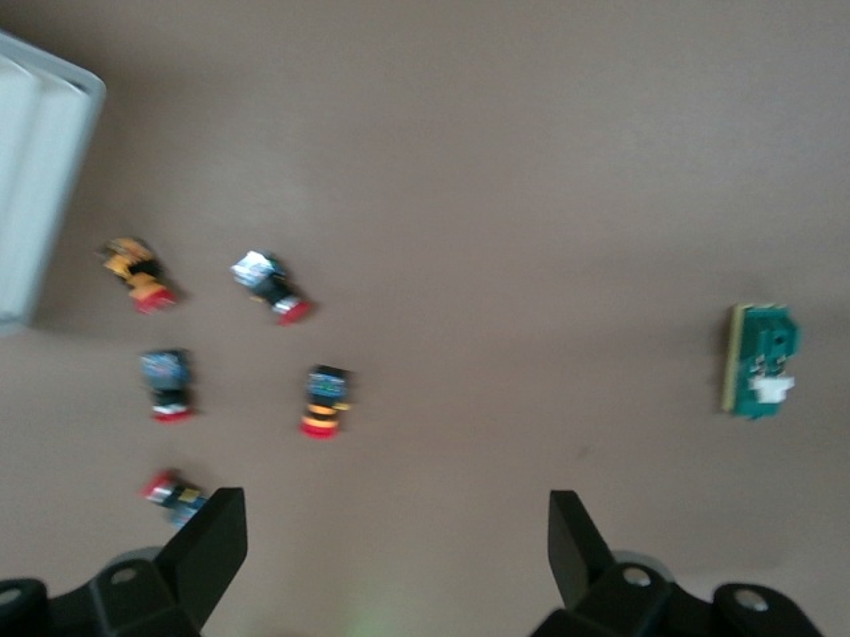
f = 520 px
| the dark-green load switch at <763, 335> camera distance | 20.6 in |
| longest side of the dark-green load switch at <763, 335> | 4.9 in |
